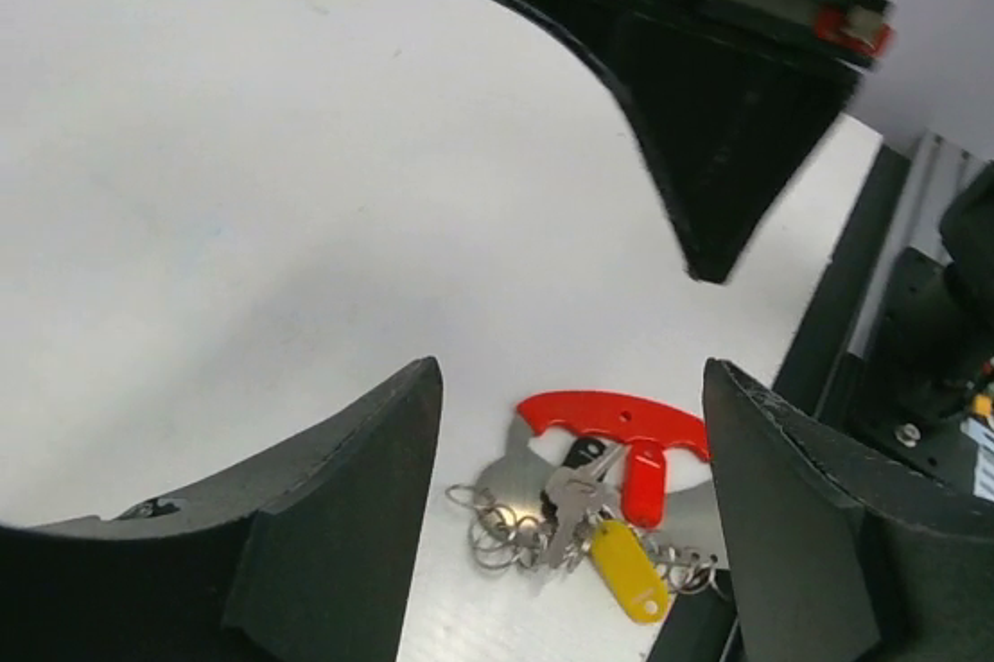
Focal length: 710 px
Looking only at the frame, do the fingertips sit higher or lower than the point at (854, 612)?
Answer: Higher.
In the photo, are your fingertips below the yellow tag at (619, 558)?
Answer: No.
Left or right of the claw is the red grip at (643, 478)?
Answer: Right.
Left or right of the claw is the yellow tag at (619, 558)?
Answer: Right.
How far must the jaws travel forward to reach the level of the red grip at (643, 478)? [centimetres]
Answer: 7.1 centimetres.
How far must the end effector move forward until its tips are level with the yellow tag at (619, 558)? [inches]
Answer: 1.1 inches.
